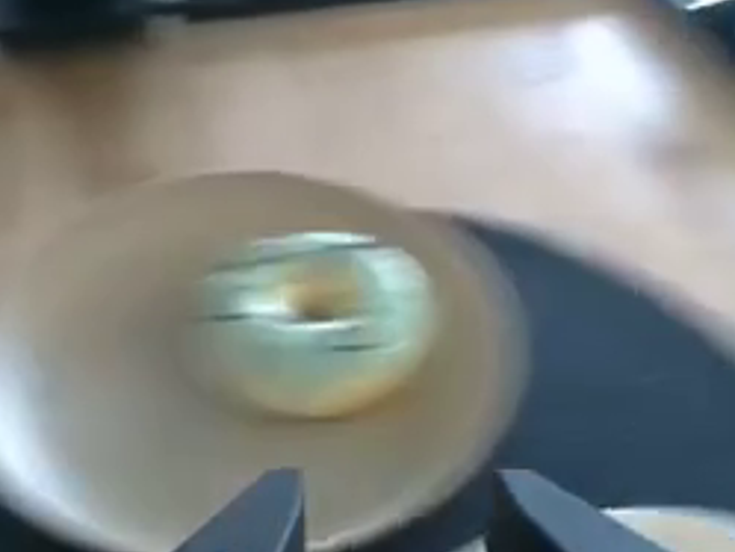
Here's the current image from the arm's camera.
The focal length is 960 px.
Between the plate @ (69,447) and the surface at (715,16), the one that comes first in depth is the plate @ (69,447).
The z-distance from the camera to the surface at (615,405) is 370 mm.
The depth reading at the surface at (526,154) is 502 mm.
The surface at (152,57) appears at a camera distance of 562 mm.
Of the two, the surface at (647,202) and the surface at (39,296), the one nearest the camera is the surface at (39,296).
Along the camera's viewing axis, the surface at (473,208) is 466 mm out.
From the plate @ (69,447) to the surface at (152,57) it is 302 mm.
